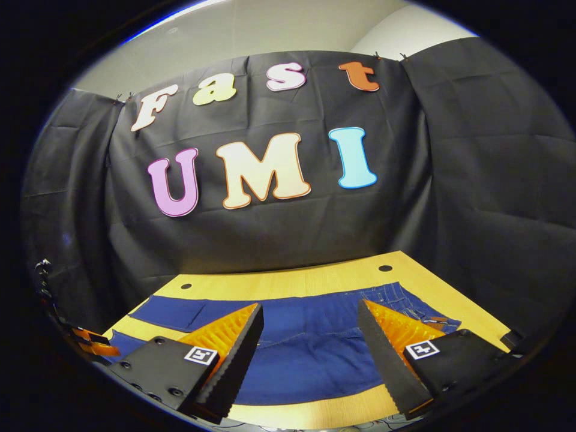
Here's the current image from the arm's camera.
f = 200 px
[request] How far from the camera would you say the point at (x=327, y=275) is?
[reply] 71.9 cm
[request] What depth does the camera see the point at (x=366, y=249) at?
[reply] 83.5 cm
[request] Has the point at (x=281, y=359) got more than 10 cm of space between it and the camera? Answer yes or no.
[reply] yes
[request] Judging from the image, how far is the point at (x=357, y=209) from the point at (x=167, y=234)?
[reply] 88.0 cm
